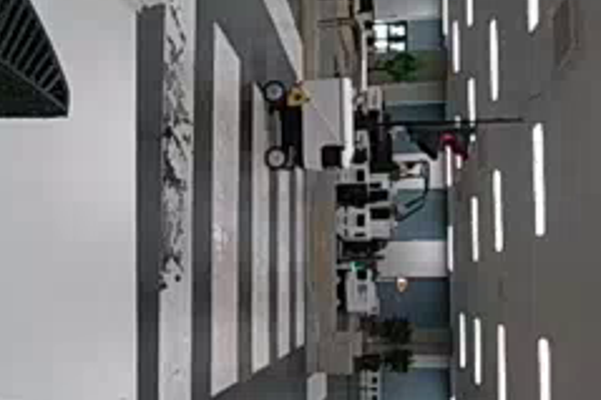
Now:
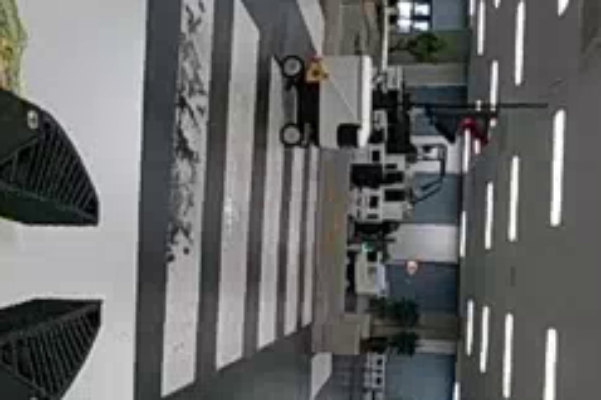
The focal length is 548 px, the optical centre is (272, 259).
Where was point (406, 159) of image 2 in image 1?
[389, 177]
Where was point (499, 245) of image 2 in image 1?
[486, 257]
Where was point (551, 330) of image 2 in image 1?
[543, 340]
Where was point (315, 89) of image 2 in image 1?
[297, 112]
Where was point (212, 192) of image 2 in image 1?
[200, 219]
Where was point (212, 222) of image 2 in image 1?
[202, 249]
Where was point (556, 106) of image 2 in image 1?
[534, 120]
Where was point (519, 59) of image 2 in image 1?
[494, 75]
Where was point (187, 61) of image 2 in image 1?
[171, 91]
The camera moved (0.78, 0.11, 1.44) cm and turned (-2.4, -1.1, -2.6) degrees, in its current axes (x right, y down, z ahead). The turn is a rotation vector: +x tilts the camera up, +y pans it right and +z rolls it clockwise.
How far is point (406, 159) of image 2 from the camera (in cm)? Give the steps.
Same point in image 1: (389, 177)
Lens distortion: small
Corrected for the turn = (389, 177) rotated by (2.4, 1.1, 2.6) degrees = (405, 159)
Parallax in x = 405 - 406 = -1 px, too small to triangulate
Depth by eye: about 1023.9 cm
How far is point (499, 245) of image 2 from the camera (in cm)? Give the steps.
Same point in image 1: (486, 257)
Lens distortion: small
Corrected for the turn = (486, 257) rotated by (2.4, 1.1, 2.6) degrees = (499, 244)
Parallax in y = 244 - 245 = -1 px, too small to triangulate
Depth by eye: about 917.0 cm
